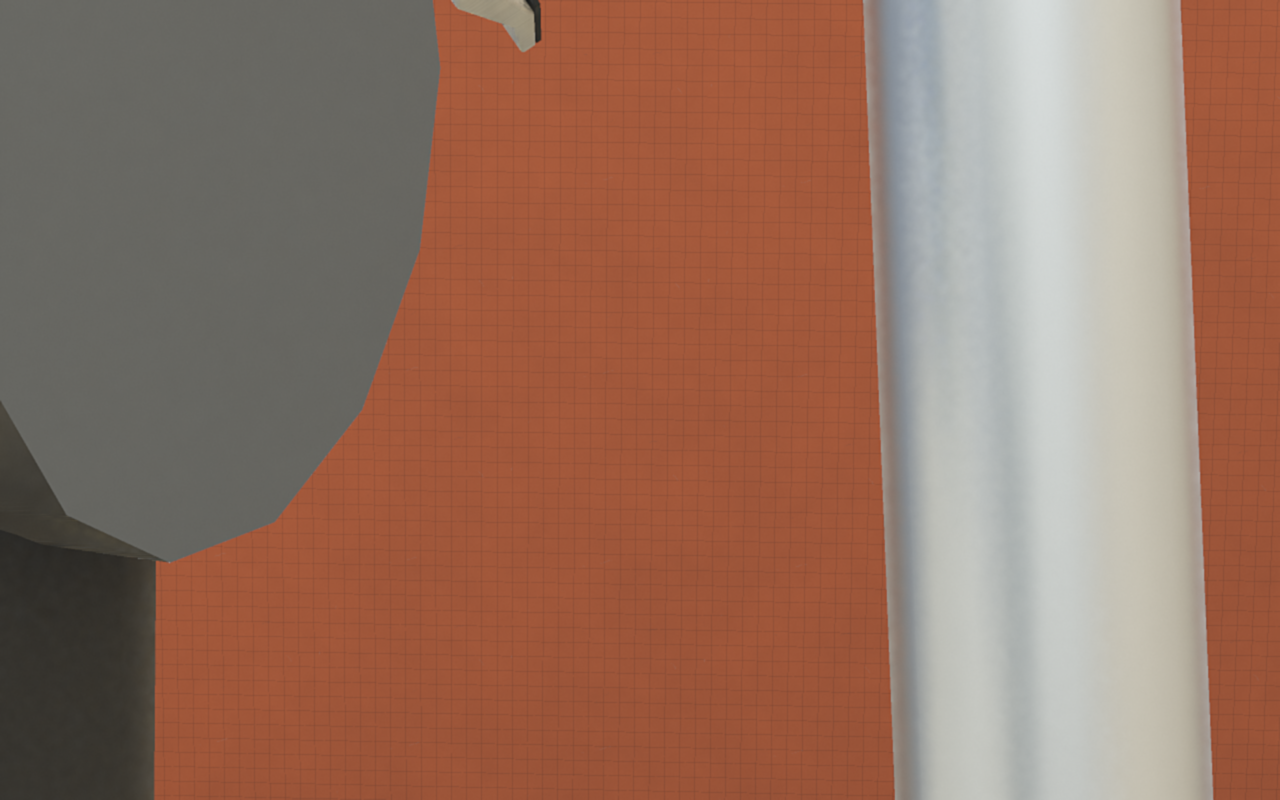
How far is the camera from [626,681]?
3.46 meters

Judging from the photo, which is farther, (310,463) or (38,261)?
(310,463)

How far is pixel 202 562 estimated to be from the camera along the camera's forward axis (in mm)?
3449

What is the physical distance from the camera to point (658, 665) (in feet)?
11.32

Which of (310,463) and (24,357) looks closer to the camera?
(24,357)

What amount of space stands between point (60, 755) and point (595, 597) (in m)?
3.09

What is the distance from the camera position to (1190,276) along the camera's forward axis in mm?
684

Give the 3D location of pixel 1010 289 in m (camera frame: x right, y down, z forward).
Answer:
(0.058, -0.017, 0.668)

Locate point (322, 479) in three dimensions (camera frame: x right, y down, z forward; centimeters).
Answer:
(-25.6, 6.4, 342.9)

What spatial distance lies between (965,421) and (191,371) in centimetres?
34.2

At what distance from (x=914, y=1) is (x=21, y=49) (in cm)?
37.5

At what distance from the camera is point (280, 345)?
1.153ft

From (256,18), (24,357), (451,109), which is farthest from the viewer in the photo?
(451,109)

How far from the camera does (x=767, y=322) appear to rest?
338.6 centimetres

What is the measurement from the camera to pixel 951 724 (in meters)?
0.67

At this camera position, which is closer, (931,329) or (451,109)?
(931,329)

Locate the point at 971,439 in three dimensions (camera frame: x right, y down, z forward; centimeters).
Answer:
(5.2, 0.6, 67.0)

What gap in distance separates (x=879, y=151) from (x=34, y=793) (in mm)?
357

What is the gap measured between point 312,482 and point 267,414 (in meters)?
3.09

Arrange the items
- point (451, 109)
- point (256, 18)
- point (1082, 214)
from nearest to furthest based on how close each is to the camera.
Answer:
point (256, 18) < point (1082, 214) < point (451, 109)

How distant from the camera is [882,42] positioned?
68.3 cm

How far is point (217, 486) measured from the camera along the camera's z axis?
34.5cm

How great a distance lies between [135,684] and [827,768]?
10.239 ft
